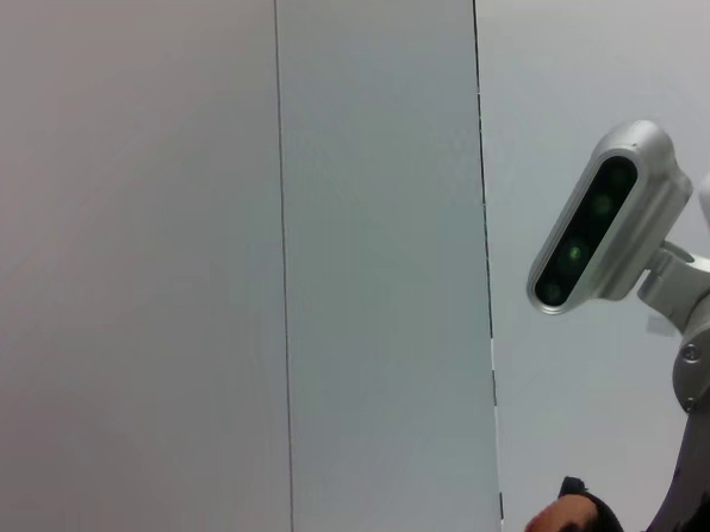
(1) Tell me the distance from the viewpoint to pixel [433, 269]. (Unit: cm) Answer in a sentence.
Solution: Pixel [433, 269] has a depth from the camera of 79.6 cm.
(2) which one is more distant pixel [690, 217] or pixel [72, 273]
Answer in a sentence.
Solution: Comparing pixel [72, 273] and pixel [690, 217], the more distant object is pixel [690, 217].
(3) Can you estimate how far pixel [293, 486] is from pixel [88, 430] (cm)? Answer in a sentence.
Solution: The actual distance between pixel [88, 430] and pixel [293, 486] is close to 20.1 cm.
